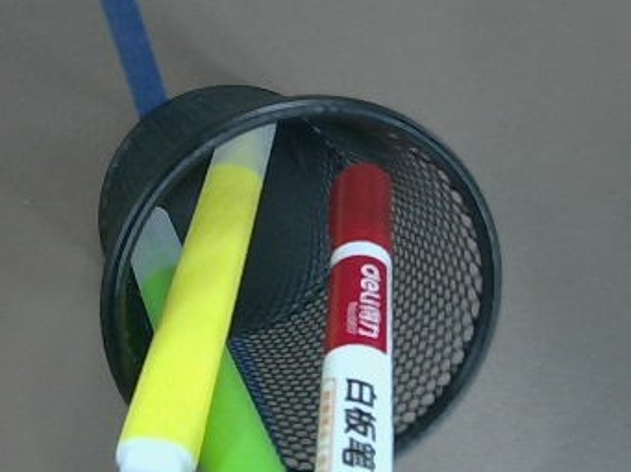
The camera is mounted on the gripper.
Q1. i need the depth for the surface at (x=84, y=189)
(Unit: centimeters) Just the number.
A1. 28.4

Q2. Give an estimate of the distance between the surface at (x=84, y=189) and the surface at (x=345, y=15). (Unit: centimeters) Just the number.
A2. 10.7

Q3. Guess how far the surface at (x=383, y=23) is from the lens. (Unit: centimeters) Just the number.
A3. 30.2

